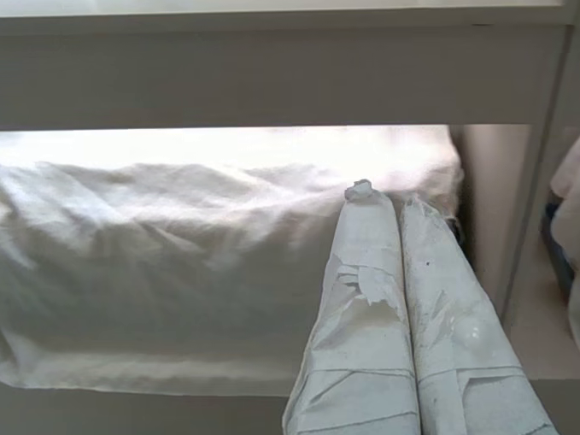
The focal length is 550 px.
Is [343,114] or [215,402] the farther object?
[215,402]

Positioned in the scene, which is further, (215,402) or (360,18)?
(215,402)

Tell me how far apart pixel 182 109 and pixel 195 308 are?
35.9cm

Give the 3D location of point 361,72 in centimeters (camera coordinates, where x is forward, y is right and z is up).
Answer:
(47.4, 6.1, 12.2)

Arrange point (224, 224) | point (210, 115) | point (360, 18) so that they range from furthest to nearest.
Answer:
point (224, 224), point (210, 115), point (360, 18)

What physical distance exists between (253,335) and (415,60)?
46.9 cm

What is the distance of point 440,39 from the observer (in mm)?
449

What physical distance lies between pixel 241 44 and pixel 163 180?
384mm

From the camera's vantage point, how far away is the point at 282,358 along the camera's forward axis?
77.6 cm

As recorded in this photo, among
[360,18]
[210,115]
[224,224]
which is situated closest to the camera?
[360,18]

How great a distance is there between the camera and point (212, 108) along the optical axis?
0.514 metres

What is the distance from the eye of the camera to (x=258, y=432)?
2.832 feet

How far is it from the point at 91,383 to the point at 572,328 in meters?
0.700

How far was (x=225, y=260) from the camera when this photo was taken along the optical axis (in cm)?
76.5

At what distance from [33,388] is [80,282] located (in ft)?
0.543

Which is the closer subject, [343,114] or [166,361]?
[343,114]

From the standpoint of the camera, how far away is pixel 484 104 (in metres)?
0.483

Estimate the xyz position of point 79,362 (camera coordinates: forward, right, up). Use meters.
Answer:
(0.827, -0.304, -0.211)

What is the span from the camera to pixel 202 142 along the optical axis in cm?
84.3

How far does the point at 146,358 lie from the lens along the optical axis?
0.816 meters

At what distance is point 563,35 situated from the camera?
437 mm

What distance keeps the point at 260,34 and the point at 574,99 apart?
276 millimetres

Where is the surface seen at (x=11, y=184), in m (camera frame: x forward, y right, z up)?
(0.840, -0.394, 0.046)
